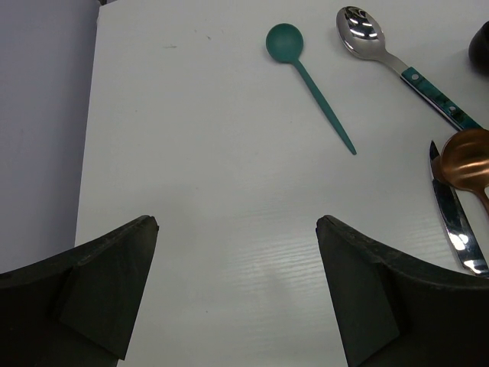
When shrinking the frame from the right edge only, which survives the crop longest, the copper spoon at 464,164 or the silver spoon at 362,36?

The silver spoon.

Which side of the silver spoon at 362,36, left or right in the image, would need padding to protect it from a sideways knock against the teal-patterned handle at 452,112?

Right.

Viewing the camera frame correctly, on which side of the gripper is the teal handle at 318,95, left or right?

Right.

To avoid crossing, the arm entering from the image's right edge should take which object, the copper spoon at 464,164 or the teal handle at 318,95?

The copper spoon.

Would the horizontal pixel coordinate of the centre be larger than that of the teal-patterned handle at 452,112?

No.

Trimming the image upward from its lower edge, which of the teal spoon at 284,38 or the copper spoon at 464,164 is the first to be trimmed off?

The copper spoon.

